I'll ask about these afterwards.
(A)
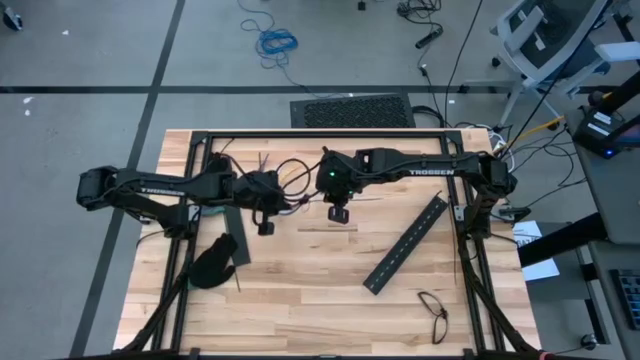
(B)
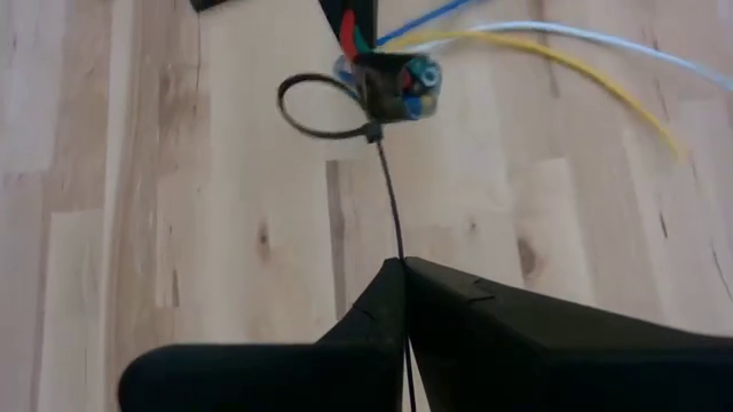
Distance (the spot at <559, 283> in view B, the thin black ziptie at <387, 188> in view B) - 13.3cm
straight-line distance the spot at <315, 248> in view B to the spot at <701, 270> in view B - 25.9cm
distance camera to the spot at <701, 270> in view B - 24.3cm
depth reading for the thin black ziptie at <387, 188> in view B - 27.0cm
